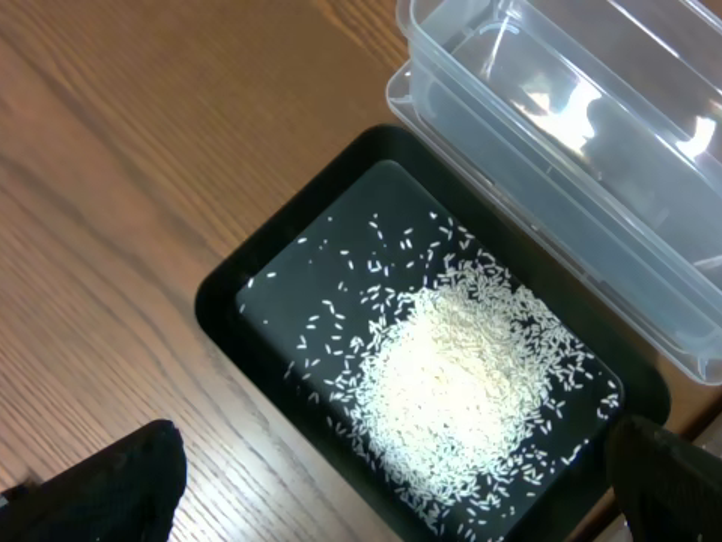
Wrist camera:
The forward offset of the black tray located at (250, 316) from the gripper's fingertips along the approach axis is 0.22 metres.
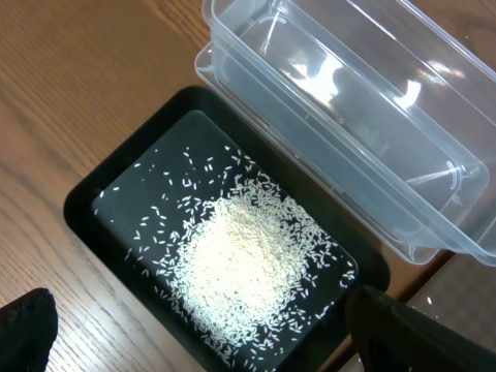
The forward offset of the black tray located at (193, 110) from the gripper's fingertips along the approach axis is 0.29 metres.
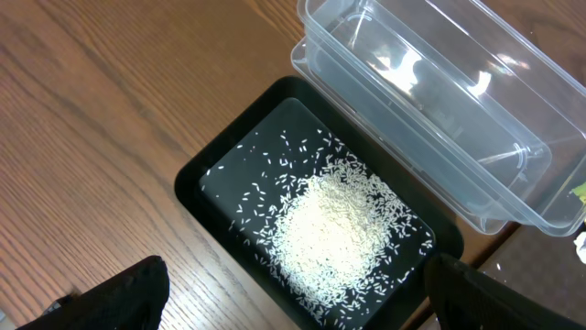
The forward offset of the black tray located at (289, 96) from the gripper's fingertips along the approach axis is 0.29 metres.
